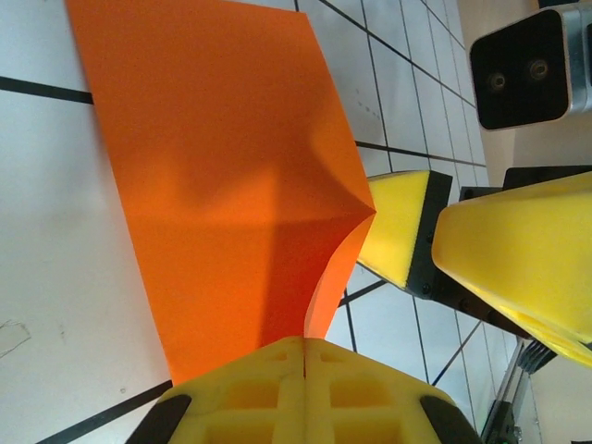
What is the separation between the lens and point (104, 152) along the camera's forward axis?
0.121 metres

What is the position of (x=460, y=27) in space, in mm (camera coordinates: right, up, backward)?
(279, 331, -608)

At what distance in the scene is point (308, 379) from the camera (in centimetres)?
6.9

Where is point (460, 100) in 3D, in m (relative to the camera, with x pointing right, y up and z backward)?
(0.241, 0.180, -0.528)

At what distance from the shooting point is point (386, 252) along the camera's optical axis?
0.558 feet

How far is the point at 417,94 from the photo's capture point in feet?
1.248

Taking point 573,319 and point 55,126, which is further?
point 55,126

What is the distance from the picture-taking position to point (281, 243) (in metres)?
0.149

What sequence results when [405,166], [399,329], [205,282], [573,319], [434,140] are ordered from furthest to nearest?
[434,140] > [405,166] > [399,329] > [205,282] > [573,319]

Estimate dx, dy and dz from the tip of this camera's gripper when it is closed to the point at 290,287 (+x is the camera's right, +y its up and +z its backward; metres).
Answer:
(-0.003, 0.009, -0.055)

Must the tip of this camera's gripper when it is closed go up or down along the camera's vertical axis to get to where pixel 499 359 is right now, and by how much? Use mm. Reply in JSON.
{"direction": "down", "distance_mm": 150}

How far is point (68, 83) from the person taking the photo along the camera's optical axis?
115mm

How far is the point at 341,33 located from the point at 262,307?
216mm

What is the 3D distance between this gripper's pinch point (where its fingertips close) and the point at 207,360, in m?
0.054

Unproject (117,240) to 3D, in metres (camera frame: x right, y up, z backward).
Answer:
(-0.058, -0.005, -0.120)

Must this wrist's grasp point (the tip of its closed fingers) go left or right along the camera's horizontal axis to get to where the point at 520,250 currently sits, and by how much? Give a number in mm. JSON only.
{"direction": "right", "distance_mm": 48}

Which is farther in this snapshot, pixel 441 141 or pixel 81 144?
pixel 441 141

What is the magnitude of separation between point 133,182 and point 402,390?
105mm

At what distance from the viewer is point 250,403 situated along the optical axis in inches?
2.82

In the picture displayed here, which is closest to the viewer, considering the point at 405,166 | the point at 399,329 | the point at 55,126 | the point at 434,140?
the point at 55,126

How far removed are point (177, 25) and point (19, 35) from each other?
5.4 cm

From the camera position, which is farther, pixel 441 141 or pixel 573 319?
pixel 441 141

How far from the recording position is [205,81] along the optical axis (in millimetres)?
145

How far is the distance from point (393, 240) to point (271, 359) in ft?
0.355

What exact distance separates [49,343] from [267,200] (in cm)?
8.7

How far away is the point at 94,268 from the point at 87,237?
0.39 inches

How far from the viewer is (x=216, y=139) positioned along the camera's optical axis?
5.64 inches
